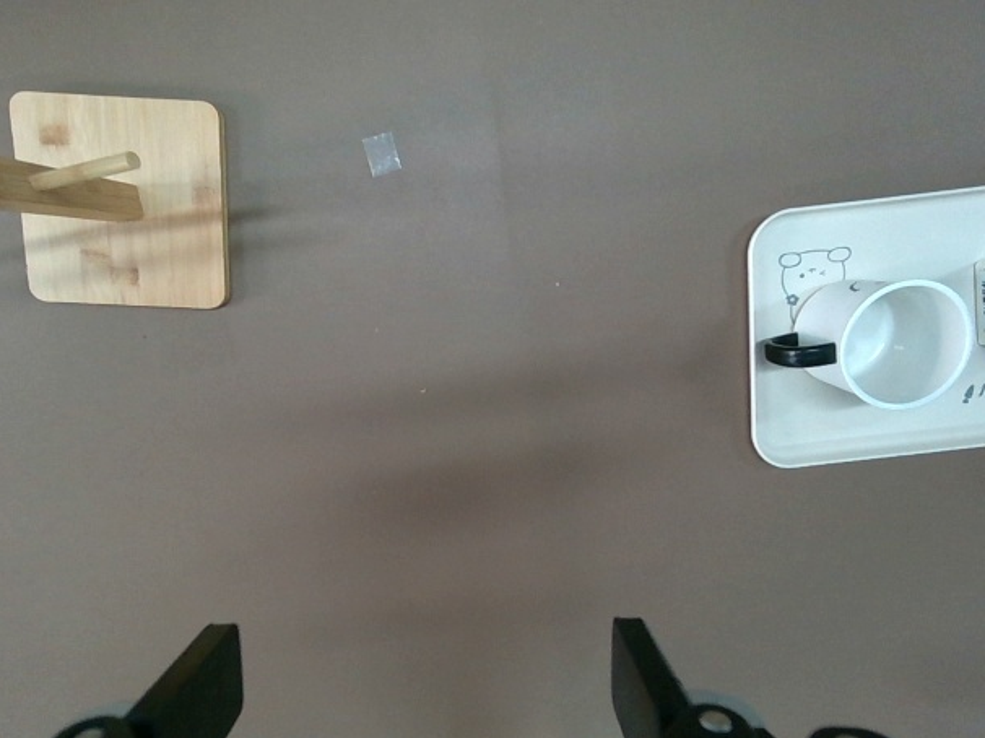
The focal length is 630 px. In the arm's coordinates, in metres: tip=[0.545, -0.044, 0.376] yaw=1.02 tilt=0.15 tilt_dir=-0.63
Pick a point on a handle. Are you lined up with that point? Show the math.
Handle: pixel (781, 350)
Going straight down, the gripper lands at: (462, 365)
Error right in the image ≈ 0.244 m
Error up in the image ≈ 0.018 m
Image right, in the arm's axes = (cos(yaw), sin(yaw)) = (cos(1.02), sin(1.02)) = (0.523, 0.852)
Image up, in the arm's axes = (-sin(yaw), cos(yaw)) = (-0.852, 0.523)
Move = error right × image right + error up × image up = 0.244 × (0.523, 0.852) + 0.018 × (-0.852, 0.523) = (0.112, 0.217) m
Target = tip + move = (0.545, -0.044) + (0.112, 0.217) = (0.657, 0.173) m
Length of the move = √(0.112² + 0.217²) = 0.244 m
Lined up (within 0.02 m)? 0.244 ≥ 0.02, so no
